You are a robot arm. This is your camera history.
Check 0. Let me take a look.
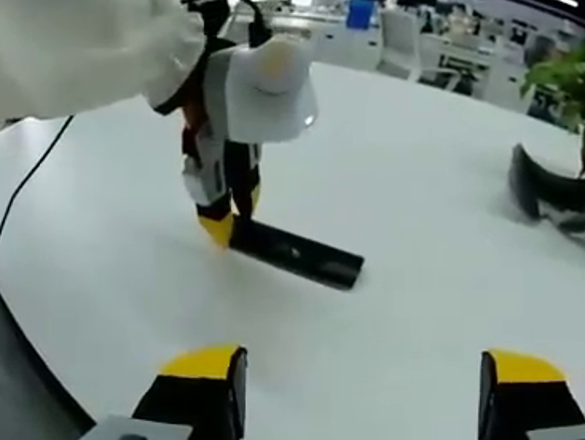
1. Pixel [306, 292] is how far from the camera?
29.4 cm.
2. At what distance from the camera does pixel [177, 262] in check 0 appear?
31.6 cm.
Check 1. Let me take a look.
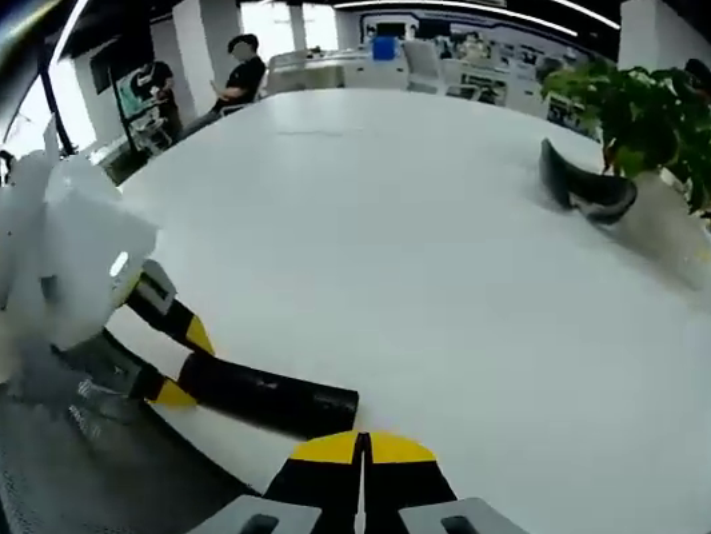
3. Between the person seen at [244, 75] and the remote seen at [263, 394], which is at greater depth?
The person.
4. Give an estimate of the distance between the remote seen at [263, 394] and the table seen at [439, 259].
20.5 cm.
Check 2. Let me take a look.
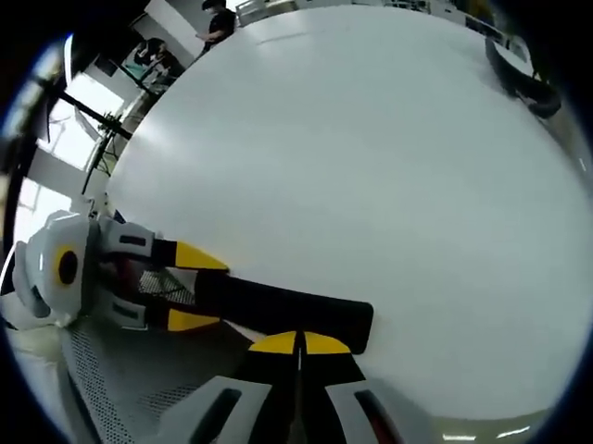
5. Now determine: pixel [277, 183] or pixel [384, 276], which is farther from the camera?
Pixel [277, 183].
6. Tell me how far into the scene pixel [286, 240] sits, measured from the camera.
16.2 cm.
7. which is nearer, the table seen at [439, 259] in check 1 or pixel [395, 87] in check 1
The table seen at [439, 259] in check 1.
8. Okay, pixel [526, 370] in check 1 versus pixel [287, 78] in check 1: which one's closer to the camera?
Pixel [526, 370] in check 1.
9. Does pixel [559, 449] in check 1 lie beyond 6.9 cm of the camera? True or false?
True.
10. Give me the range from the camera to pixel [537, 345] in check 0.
22.9 cm.
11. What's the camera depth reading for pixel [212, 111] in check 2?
26.9 cm.
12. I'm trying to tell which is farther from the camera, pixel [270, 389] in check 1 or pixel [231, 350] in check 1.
Pixel [231, 350] in check 1.
